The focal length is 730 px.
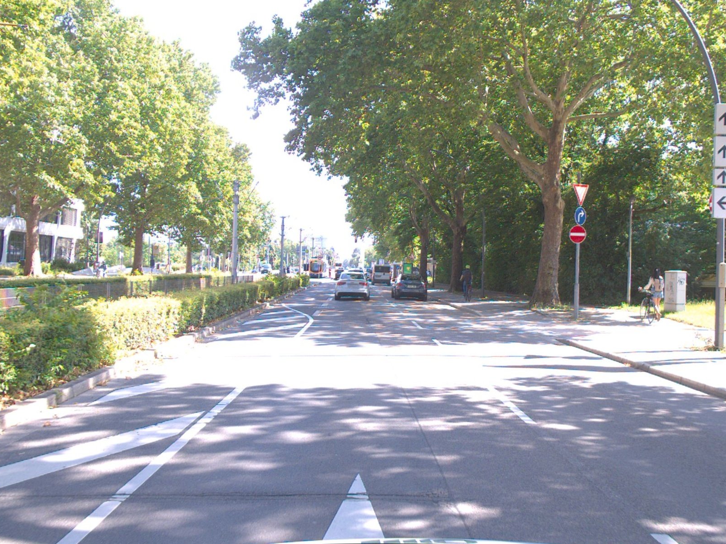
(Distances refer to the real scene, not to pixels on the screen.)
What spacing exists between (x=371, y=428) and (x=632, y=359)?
7964mm

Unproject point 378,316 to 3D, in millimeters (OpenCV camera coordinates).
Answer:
(538, 1463, 25252)

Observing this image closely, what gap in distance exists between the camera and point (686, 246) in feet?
110

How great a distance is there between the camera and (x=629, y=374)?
1214 cm

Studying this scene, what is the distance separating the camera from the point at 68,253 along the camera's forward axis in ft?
251

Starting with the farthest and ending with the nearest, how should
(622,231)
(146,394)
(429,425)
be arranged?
1. (622,231)
2. (146,394)
3. (429,425)

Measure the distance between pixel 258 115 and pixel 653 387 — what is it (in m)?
23.7

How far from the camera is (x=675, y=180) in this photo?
2898cm

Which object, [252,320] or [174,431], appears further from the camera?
[252,320]

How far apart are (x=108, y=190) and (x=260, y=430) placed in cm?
6228

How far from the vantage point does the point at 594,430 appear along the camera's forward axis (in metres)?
7.46

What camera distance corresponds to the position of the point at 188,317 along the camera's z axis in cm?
1677

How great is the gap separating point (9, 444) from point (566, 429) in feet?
17.3

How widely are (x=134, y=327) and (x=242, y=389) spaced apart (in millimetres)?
3842

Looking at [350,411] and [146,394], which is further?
[146,394]

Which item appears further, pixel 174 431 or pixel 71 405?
pixel 71 405

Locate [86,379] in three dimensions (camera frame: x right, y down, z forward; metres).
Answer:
(-3.62, 1.34, 9.69)

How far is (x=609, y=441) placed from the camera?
696cm

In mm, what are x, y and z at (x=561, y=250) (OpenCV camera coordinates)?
(9990, -1034, 36520)

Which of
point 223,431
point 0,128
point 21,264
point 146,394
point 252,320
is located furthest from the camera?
point 21,264

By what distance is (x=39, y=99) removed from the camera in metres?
45.0

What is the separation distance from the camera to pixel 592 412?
8454mm

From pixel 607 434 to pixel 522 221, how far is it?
4085cm
